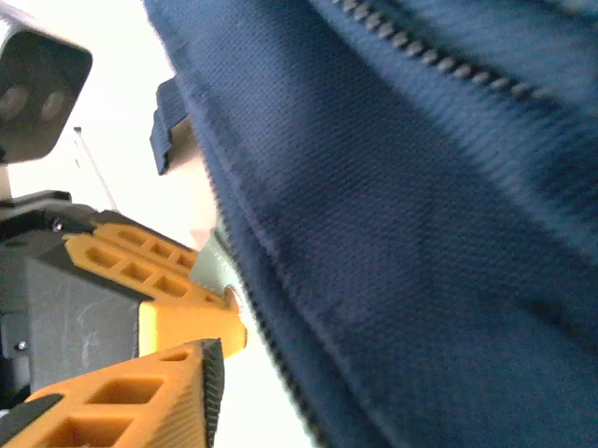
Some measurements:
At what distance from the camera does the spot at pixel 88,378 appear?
From the lens, the spot at pixel 88,378 is about 69 millimeters away.

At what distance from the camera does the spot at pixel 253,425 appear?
From the lens, the spot at pixel 253,425 is about 176 millimeters away.

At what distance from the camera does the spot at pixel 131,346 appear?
From the lens, the spot at pixel 131,346 is about 104 millimeters away.

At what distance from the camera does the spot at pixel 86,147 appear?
From the lens, the spot at pixel 86,147 is about 445 millimeters away.

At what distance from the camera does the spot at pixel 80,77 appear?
From the lens, the spot at pixel 80,77 is about 129 millimeters away.

